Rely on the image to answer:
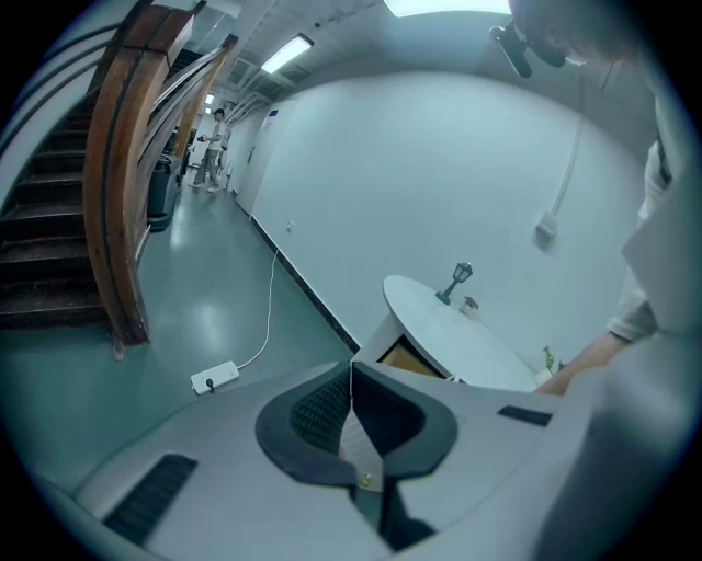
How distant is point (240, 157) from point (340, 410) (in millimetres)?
4972

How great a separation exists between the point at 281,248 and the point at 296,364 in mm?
1336

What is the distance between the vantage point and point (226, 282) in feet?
3.803

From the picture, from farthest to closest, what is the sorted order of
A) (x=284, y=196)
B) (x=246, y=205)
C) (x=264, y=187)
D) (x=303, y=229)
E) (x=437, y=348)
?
(x=246, y=205) > (x=264, y=187) > (x=284, y=196) > (x=303, y=229) > (x=437, y=348)

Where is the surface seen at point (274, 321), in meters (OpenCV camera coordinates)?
(-0.544, 0.300, 1.105)

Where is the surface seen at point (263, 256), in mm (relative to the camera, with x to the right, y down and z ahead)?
(-979, -257, 1732)

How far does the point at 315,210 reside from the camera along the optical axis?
1424 millimetres

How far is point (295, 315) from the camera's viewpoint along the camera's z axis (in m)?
1.259

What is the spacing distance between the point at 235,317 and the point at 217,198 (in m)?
3.050

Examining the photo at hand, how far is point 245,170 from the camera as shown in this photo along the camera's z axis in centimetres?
265.6

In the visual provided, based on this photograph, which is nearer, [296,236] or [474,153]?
[474,153]

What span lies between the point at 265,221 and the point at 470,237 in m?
2.289

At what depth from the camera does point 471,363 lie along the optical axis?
32.5 cm

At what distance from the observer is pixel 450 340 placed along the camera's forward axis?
0.376 meters

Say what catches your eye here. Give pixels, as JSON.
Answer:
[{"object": "wooden staircase", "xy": [111, 208]}]

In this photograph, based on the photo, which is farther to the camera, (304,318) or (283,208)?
(283,208)

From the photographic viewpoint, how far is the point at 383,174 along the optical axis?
999 mm

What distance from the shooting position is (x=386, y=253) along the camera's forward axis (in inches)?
40.38
